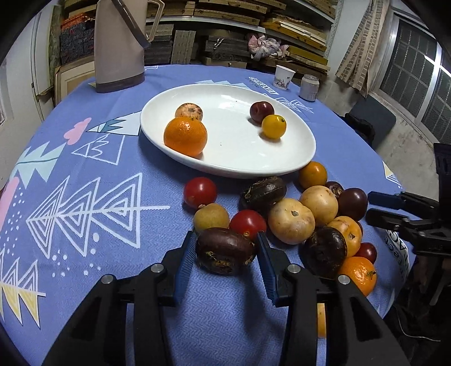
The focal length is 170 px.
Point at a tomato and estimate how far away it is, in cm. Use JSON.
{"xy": [199, 191], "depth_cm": 14.4}
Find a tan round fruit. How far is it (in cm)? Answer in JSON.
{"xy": [290, 220], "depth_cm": 13.8}
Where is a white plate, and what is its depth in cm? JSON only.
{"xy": [235, 151], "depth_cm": 21.5}
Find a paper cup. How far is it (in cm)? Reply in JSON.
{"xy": [284, 75], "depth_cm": 48.3}
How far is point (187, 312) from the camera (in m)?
0.10
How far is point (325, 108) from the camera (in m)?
0.50
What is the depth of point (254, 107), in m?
0.26
